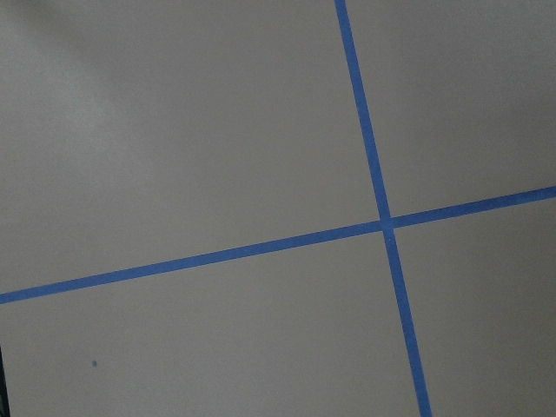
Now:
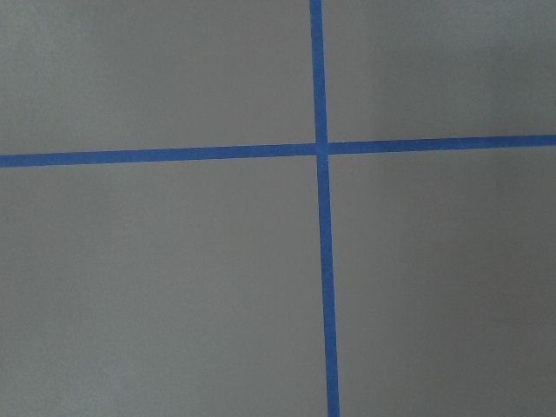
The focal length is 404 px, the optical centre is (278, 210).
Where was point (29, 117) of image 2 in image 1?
[134, 236]
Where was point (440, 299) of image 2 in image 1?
[527, 350]
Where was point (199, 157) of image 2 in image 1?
[278, 248]
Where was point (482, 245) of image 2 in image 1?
out of view
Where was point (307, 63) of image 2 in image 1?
[361, 150]
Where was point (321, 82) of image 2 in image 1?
[375, 165]
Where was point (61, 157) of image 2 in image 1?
[163, 265]
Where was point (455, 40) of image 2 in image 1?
[496, 103]
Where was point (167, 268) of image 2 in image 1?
[264, 350]
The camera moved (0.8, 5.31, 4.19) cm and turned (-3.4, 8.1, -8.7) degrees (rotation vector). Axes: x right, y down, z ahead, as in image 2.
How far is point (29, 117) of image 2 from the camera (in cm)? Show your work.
In image 1: (134, 236)
Lens distortion: small
Corrected for the turn = (134, 236) rotated by (3.4, -8.1, 8.7) degrees = (65, 185)
Parallax in y = 185 − 117 = 68 px
Pixels from centre = 185 − 210 = -25 px
Depth = (focal length × move down − pixels from centre × move ahead) / parallax = (404 × 5.31 − (-25) × 4.19) / 68 = (2145.24 − (-104.75)) / 68 = 2249.99 / 68 = 33.1 cm
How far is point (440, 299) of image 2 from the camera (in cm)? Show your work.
In image 1: (527, 350)
Lens distortion: small
Corrected for the turn = (527, 350) rotated by (3.4, -8.1, 8.7) degrees = (431, 344)
Parallax in y = 344 − 299 = 45 px
Pixels from centre = 344 − 210 = 134 px
Depth = (focal length × move down − pixels from centre × move ahead) / parallax = (404 × 5.31 − 134 × 4.19) / 45 = (2145.24 − 561.46) / 45 = 1583.78 / 45 = 35.2 cm
